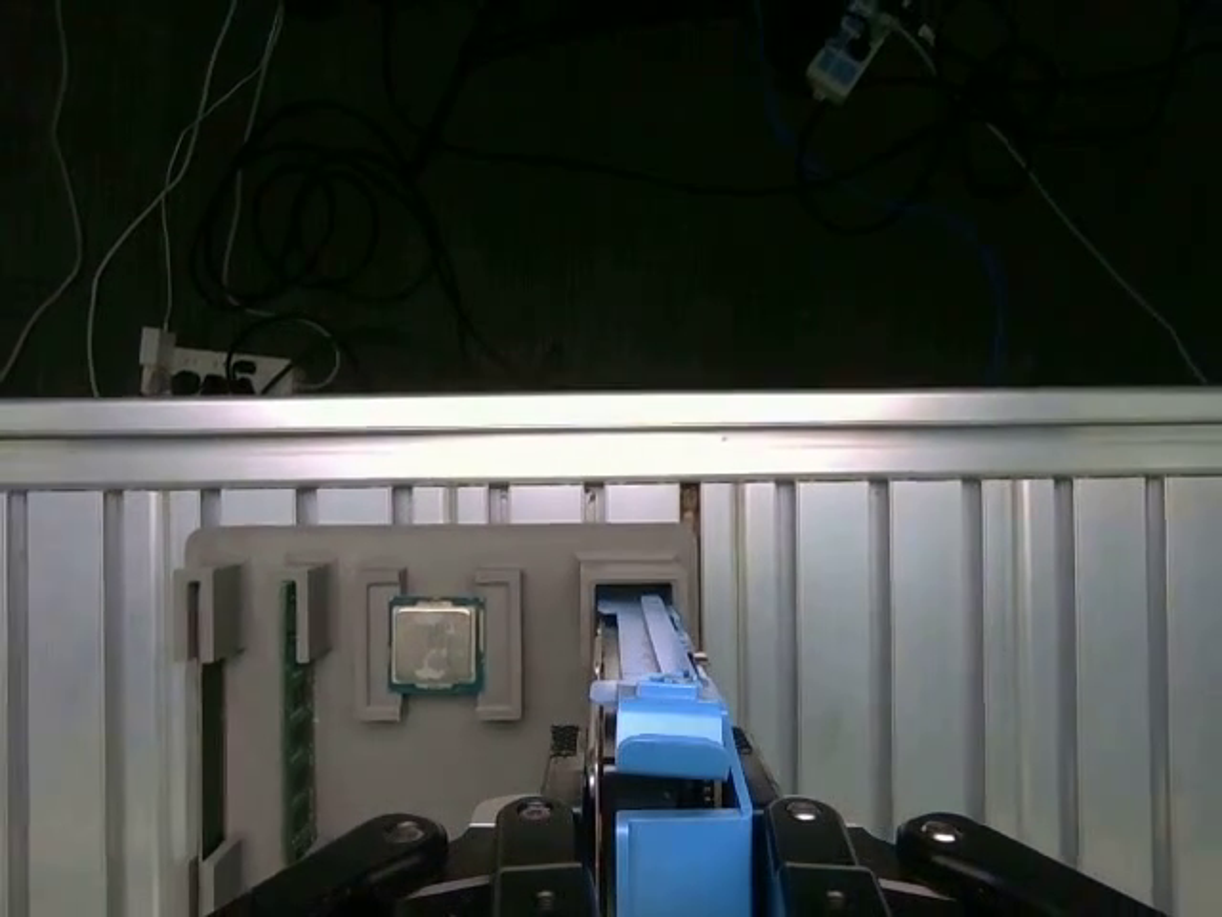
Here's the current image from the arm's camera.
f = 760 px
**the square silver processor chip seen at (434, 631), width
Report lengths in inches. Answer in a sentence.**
The square silver processor chip seen at (434, 631) measures 1.3 in across.

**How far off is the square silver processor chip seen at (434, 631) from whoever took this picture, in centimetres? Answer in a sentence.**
The distance between the lens and the square silver processor chip seen at (434, 631) is 29.3 cm.

